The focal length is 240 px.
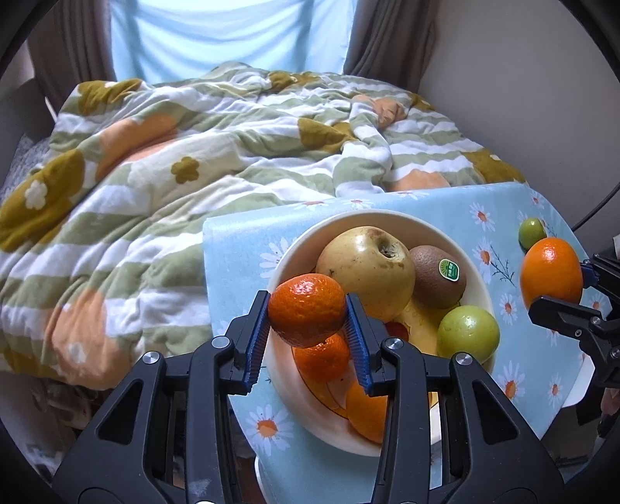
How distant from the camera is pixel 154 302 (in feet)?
1.025

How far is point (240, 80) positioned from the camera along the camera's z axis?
2.532ft

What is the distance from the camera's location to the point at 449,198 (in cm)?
29.0

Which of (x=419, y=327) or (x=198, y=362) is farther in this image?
(x=419, y=327)

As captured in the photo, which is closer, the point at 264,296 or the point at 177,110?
the point at 264,296

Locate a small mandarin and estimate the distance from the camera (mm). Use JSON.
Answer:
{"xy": [306, 308], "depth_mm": 96}

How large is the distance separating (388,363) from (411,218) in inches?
6.45

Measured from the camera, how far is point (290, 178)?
503 millimetres

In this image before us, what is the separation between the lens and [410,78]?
3.594ft

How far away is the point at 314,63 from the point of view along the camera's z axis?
1.130 meters

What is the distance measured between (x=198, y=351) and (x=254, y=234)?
0.512 ft

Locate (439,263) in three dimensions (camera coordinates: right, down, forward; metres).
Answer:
(0.107, 0.021, 0.174)

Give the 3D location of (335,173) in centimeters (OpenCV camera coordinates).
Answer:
(5.8, -13.3, 48.4)

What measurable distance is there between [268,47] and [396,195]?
123.2 cm

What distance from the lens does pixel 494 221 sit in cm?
28.3

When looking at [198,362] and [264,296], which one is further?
[264,296]

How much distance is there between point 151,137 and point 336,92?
678 mm

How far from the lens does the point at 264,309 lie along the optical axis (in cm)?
10.2
